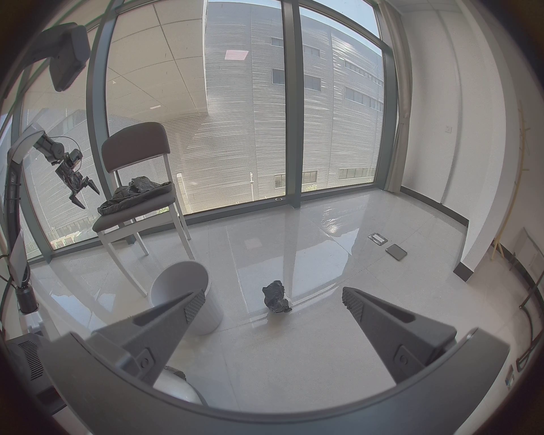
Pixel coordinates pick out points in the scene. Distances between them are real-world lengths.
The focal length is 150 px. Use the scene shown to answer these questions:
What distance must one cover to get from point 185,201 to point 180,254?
48.2 centimetres

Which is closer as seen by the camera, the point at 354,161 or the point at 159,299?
the point at 159,299

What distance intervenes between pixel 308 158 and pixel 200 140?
965 millimetres

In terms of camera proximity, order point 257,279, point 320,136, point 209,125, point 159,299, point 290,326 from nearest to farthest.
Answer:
point 159,299 < point 290,326 < point 257,279 < point 209,125 < point 320,136

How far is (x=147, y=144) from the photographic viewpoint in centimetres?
58.8

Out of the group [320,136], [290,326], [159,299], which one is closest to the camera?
[159,299]

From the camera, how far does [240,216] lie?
4.062ft

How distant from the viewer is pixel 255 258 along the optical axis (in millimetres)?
829

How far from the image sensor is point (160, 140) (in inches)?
24.77

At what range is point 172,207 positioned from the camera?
1.709 ft

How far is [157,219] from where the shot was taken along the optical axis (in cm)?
49.8

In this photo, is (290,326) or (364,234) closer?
(290,326)

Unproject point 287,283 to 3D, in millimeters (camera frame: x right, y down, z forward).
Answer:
(77, 319, 675)

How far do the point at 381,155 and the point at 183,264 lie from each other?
2.46 metres

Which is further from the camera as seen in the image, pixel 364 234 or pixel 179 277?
pixel 364 234

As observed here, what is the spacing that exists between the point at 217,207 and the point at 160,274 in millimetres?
876

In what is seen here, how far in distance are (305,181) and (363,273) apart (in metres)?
1.02

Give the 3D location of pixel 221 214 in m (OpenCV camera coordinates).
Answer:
(-0.428, -0.029, 1.208)

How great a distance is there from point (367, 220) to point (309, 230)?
56.7cm

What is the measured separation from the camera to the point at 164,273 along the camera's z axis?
1.466 ft

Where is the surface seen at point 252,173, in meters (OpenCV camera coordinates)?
(-0.165, -0.379, 1.232)

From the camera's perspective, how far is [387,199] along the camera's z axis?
59.61 inches

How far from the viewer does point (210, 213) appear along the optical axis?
117.8 centimetres
